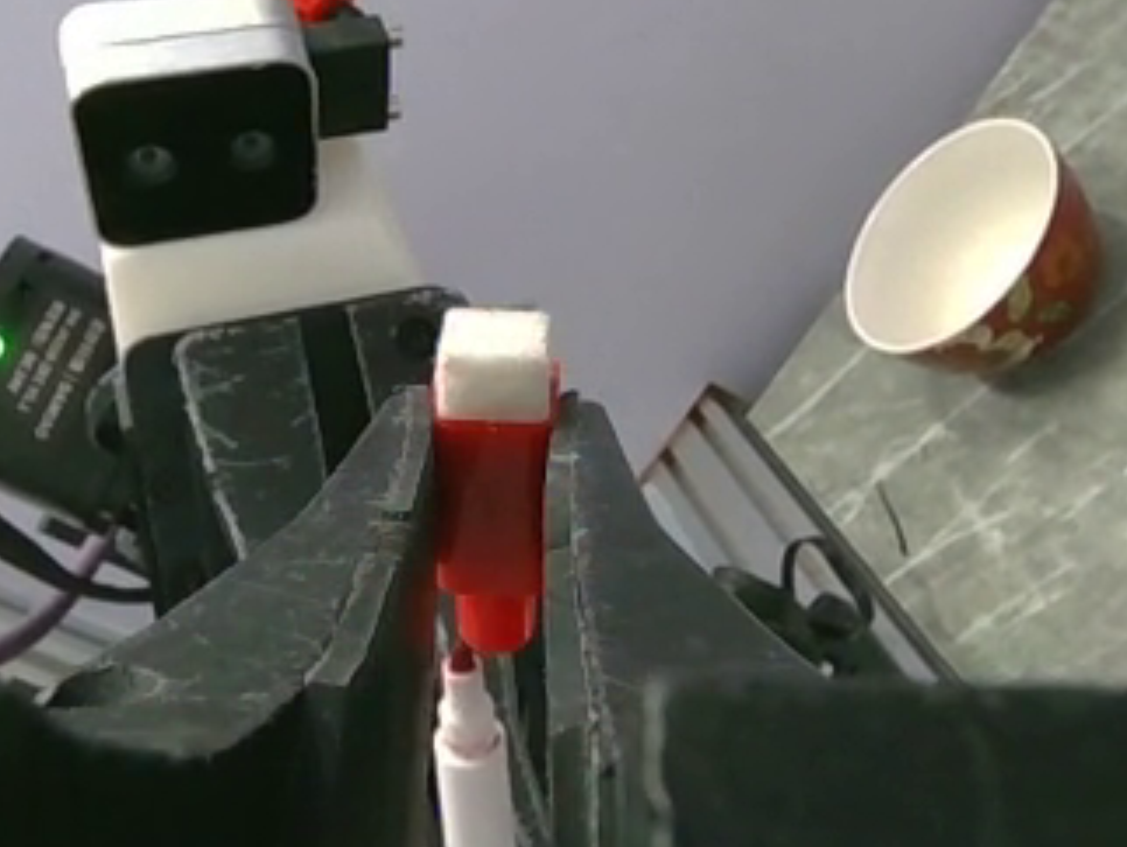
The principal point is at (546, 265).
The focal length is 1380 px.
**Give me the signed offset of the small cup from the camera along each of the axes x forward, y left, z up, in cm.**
(63.3, -19.0, 2.0)

